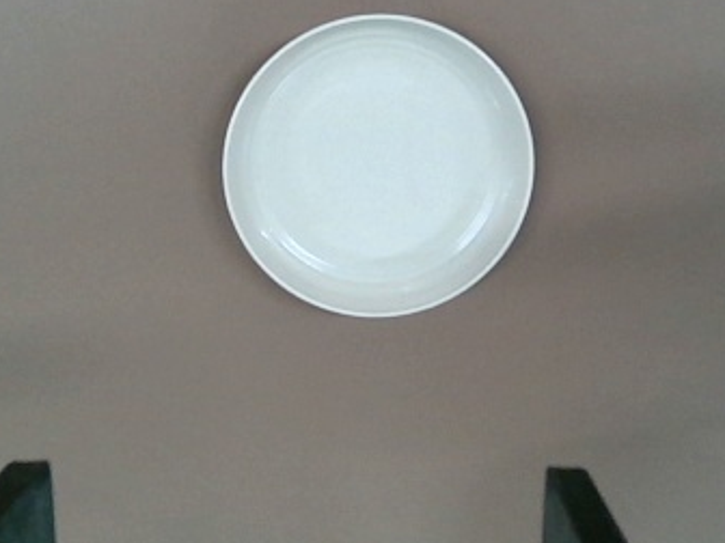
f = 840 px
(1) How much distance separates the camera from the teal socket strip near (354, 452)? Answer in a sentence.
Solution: I can't answer that: there isn't a teal socket strip in the photo.
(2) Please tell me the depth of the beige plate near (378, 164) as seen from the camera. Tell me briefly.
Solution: Approximately 547 millimetres.
